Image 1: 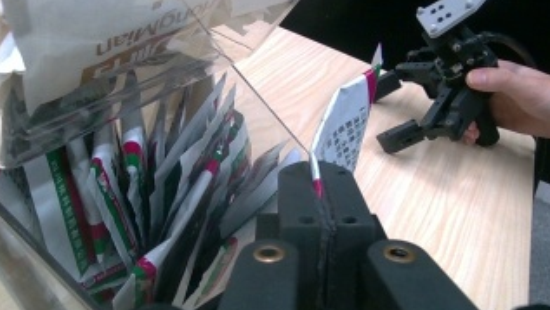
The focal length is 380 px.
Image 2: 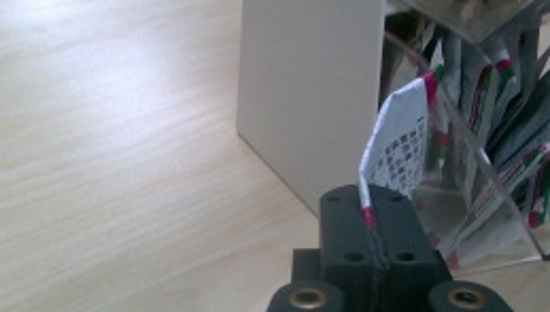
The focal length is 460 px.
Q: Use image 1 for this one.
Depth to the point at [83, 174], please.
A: approximately 15.1 centimetres
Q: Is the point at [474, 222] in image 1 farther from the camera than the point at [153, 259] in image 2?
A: yes
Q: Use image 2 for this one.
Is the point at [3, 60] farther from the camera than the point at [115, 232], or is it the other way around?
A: the point at [3, 60]
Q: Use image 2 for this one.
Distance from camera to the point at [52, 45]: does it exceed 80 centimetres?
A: no
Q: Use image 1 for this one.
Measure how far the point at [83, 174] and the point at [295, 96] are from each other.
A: approximately 31.2 centimetres
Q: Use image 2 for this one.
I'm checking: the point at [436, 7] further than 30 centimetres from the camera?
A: no
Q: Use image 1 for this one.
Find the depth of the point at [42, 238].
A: approximately 14.2 centimetres
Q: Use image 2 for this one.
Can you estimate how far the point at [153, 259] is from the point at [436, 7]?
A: approximately 17.6 centimetres
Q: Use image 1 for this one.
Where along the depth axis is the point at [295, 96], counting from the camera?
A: approximately 43.7 centimetres
